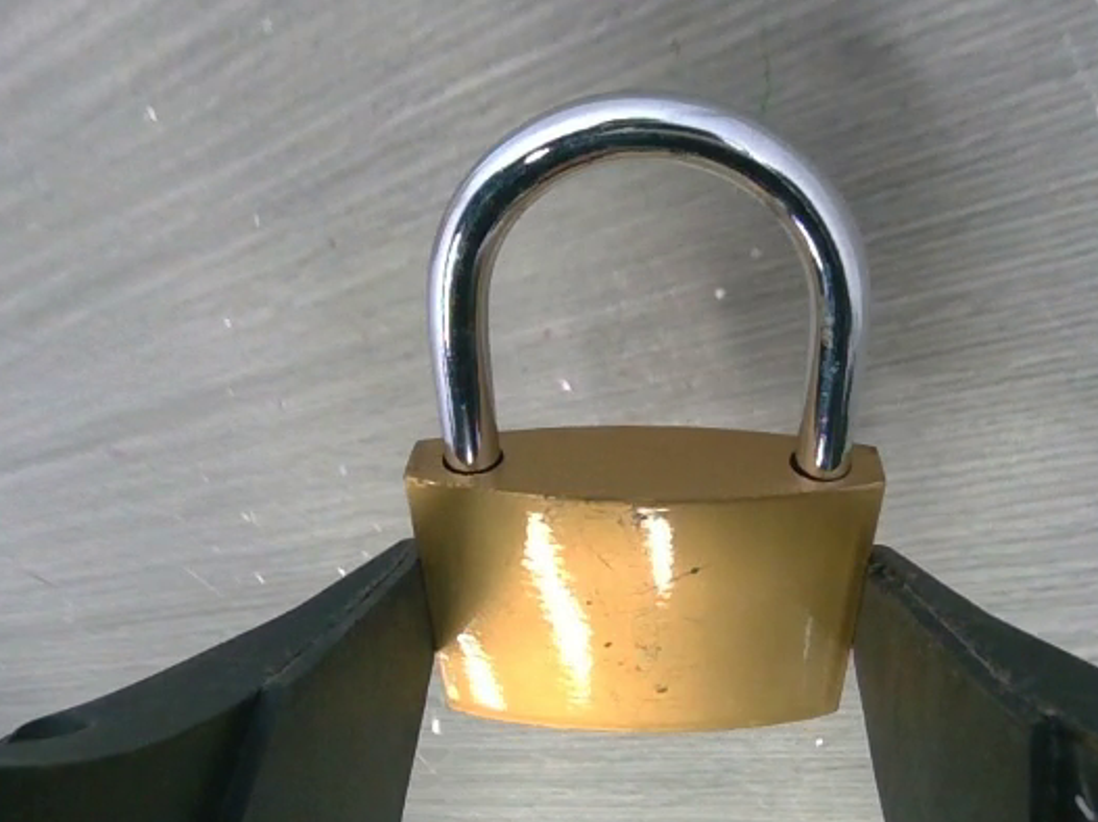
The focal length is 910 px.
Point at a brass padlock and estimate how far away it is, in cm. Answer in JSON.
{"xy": [641, 553], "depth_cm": 12.6}
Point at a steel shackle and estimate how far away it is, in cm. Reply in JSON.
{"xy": [629, 122], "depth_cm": 10.1}
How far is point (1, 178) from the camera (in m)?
0.244
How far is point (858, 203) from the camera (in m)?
0.170
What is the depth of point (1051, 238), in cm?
16.2
